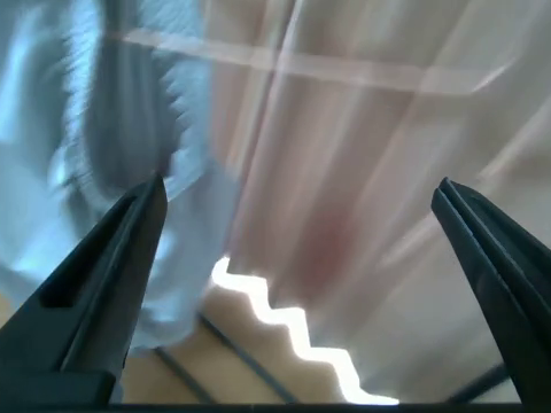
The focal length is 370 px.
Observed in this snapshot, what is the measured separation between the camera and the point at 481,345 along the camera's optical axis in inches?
29.44

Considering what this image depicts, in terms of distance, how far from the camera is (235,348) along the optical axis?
3.430 feet

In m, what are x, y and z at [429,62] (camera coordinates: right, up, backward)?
(0.226, 0.211, -0.543)

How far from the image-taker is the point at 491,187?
1.929 feet

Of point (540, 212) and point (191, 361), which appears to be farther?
point (191, 361)

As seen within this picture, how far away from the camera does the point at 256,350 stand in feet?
3.438

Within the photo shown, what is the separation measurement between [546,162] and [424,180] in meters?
0.176

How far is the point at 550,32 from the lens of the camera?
454 millimetres

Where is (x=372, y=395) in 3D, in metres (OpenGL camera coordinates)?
(0.273, -0.530, -1.039)

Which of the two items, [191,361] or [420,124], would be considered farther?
[191,361]

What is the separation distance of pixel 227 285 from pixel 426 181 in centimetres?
72.6

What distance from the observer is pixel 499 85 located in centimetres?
51.1

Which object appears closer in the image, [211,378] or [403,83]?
[403,83]

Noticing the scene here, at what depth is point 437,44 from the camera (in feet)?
1.723

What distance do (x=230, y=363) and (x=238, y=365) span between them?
0.023 meters

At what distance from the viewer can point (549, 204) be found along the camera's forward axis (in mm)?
553

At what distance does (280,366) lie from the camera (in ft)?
3.366

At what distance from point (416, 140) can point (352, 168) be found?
0.132m

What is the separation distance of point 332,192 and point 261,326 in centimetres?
53.1

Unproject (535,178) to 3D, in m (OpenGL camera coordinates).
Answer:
(0.384, 0.041, -0.545)

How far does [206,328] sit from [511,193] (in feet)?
2.755
